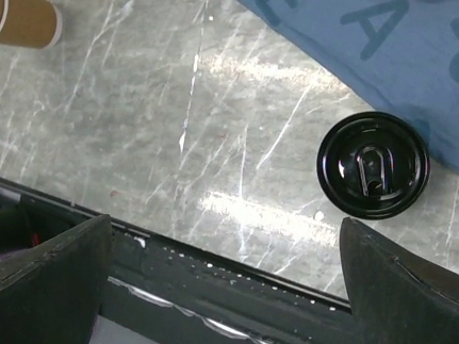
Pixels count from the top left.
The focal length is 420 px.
In a horizontally flipped, selfie-style version of this photo, is the black lid on the right or left?
Answer: Left
If the camera rolled a full turn around its lens axis, which side of the image would the black lid be on, left or right?
Answer: Right
